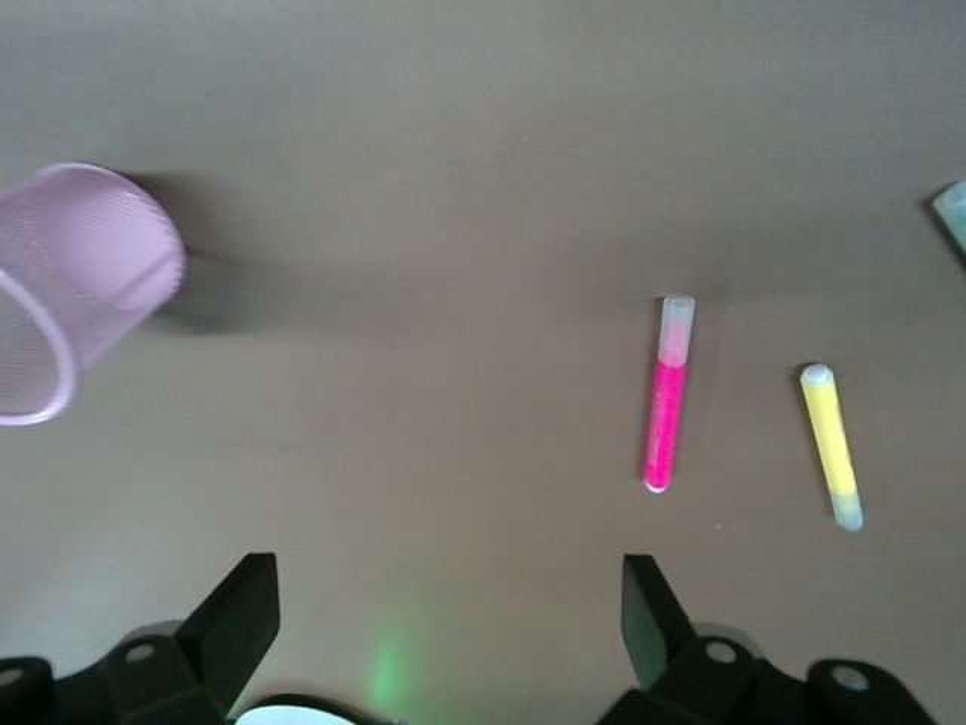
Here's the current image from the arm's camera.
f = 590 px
need to line up on the pink marker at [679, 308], how much each way
In inches, please. Use signs: + is left and up.
-4.3, 3.2
Seen from my wrist camera, is the pink cup above or below my line, and how far? In inches, please. Positive means up.
4.1
Gripper needs to go left or right to reach the pink cup?
left
How much further along its pointing direction must the tool tip go to reach the level of the pink marker? In inches, please.
5.7
Depth estimate for the pink cup, please. In inches, please.
9.9
